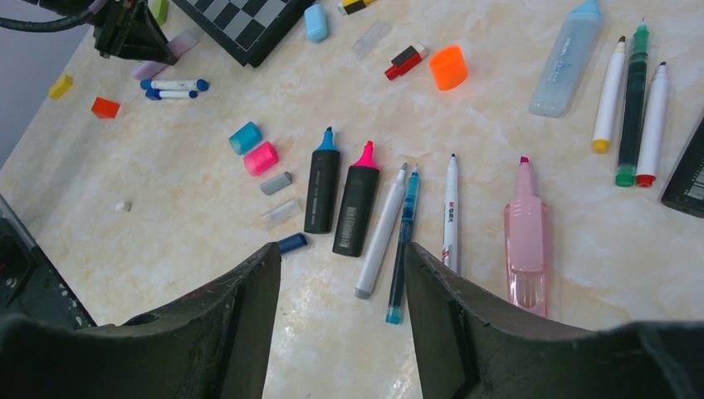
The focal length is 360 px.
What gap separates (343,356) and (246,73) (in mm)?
345

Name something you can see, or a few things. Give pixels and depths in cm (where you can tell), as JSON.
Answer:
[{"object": "grey cap", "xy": [276, 182], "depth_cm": 34.4}, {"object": "pink highlighter", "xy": [525, 237], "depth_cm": 22.7}, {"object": "cyan cap", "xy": [245, 136], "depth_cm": 38.1}, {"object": "grey pen", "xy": [383, 233], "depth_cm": 27.6}, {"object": "orange cap", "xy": [447, 67], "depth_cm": 28.0}, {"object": "teal pen", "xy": [403, 241]}]

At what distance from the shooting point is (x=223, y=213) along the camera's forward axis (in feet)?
1.24

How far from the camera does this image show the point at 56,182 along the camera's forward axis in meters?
0.58

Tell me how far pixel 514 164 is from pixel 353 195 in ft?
0.40

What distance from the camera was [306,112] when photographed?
0.37 meters

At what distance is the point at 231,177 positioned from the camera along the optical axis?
0.39 metres

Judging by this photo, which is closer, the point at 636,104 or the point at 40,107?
the point at 636,104

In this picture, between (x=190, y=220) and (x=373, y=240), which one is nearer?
(x=373, y=240)

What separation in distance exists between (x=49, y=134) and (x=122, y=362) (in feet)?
2.69

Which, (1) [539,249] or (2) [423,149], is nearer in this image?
(1) [539,249]

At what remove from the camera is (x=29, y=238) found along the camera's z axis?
1.819 ft

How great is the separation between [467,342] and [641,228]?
203 millimetres

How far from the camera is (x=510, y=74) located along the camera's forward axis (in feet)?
0.92

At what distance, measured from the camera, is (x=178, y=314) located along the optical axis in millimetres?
77

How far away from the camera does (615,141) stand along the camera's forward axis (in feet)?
0.76

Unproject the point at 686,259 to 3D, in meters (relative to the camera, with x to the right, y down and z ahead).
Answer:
(0.186, 0.032, 0.198)

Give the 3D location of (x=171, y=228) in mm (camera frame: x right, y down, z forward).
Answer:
(-206, 30, 407)
